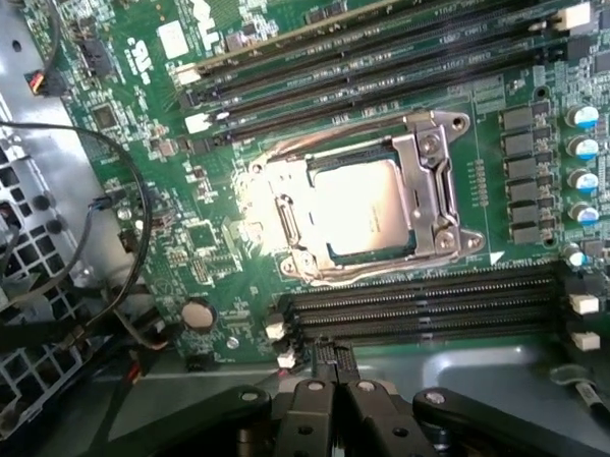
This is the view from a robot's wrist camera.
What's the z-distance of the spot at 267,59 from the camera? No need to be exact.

177 millimetres

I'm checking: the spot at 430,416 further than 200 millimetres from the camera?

no

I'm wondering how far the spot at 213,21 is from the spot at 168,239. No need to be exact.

119 millimetres

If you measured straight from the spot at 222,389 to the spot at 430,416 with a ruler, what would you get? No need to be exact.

175 millimetres

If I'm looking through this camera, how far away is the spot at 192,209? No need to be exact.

220 millimetres

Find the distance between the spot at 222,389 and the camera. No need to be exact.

241 millimetres

